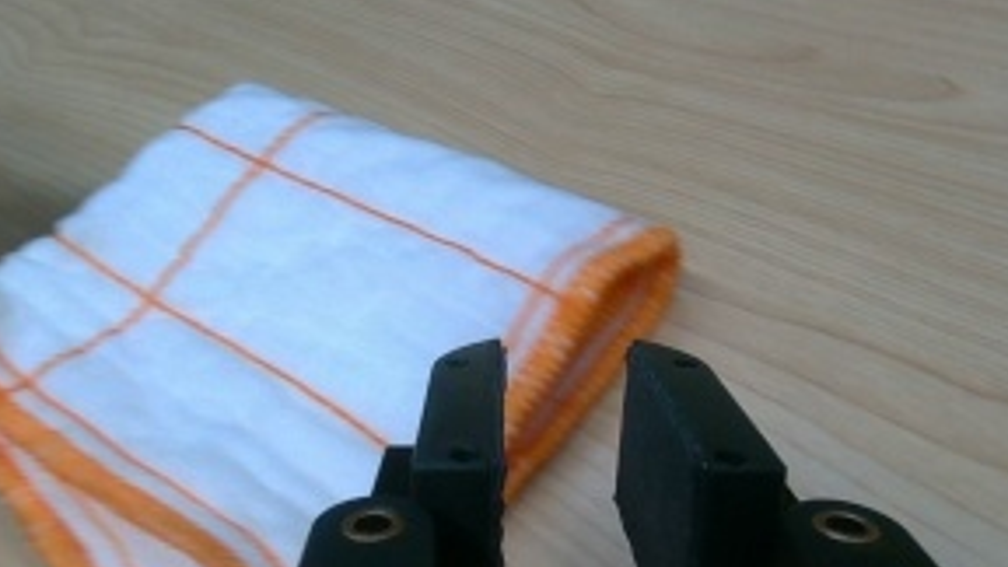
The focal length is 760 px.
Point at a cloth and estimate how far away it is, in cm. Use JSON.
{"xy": [166, 372], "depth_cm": 16.8}
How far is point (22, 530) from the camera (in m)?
0.176
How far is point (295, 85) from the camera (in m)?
0.275
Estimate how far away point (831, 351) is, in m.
0.165
